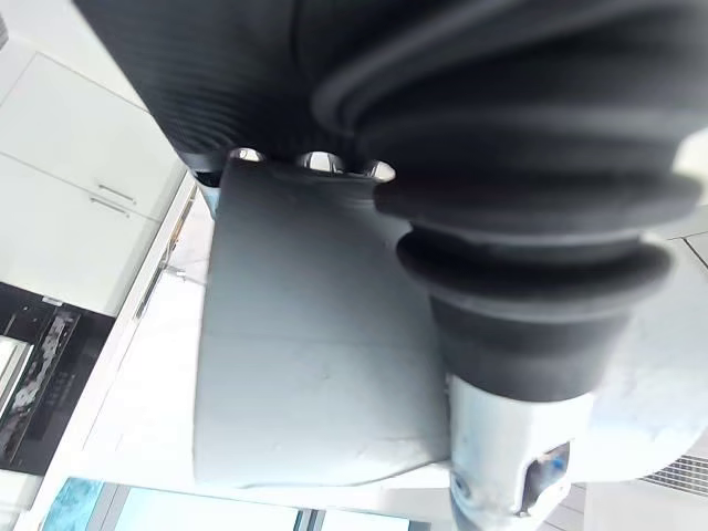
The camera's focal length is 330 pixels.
1. How far back from the lens is pixel column 227, row 210 in centimeters?
7.7
2. Tell me which of pixel column 229, row 364 and pixel column 70, row 83 is more distant from the lens.
pixel column 70, row 83
3. distance from camera to pixel column 52, row 308 in centimeters?
104.7
4. Of pixel column 645, row 450 and pixel column 552, row 253, which lies nearer to the camera?
pixel column 552, row 253
5. What is the distance between pixel column 363, row 426 and pixel column 229, row 364, measured point to point in centimeters?
3.3
